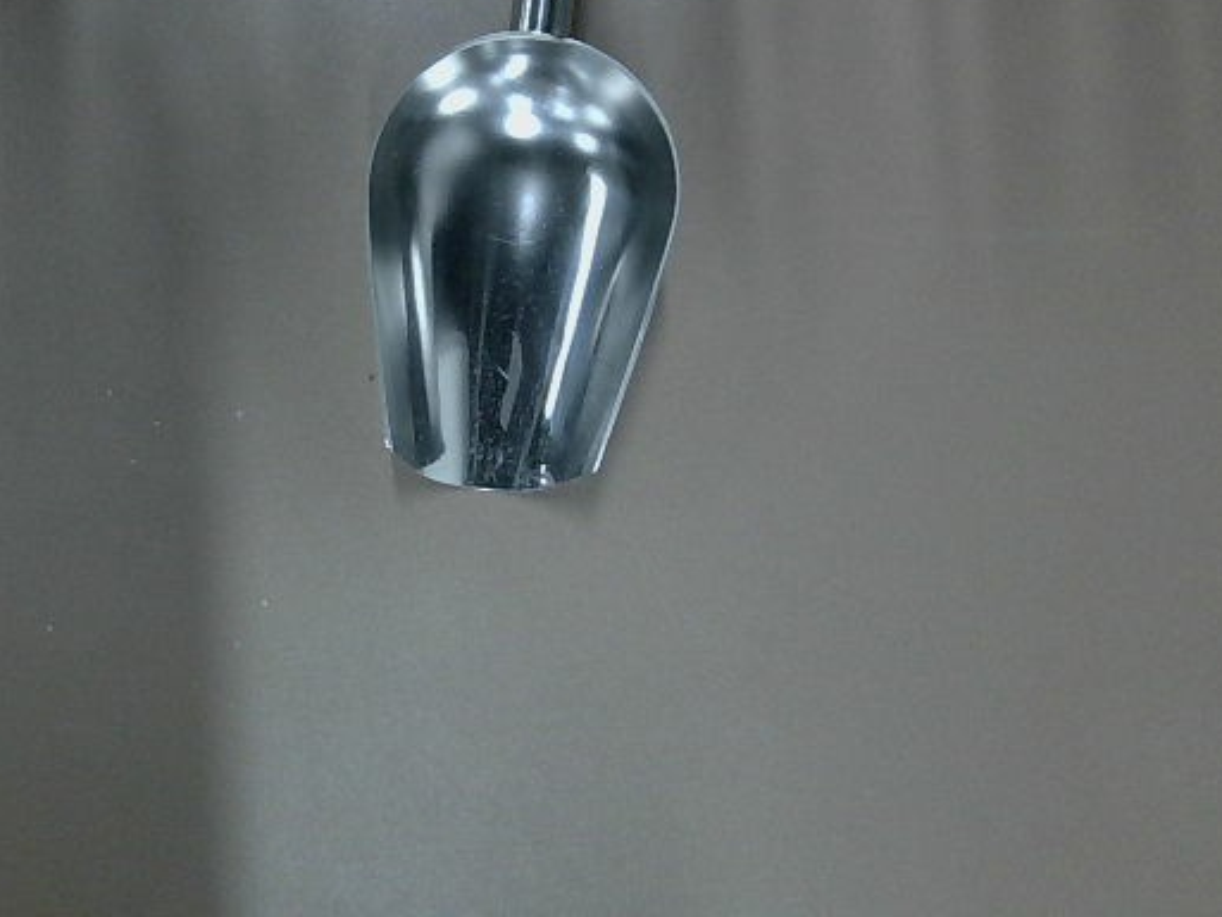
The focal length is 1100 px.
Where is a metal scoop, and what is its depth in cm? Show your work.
Pixel: (522, 167)
Edges: (382, 132), (668, 132)
Apparent size = 668 - 382 = 286 px
Actual size: about 8.7 cm
Depth = focal length * actual size / apparent size = 1100 * 8.7 / 286 = 33.5 cm
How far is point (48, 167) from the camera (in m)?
0.367
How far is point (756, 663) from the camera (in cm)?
37.8
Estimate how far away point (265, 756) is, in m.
0.366
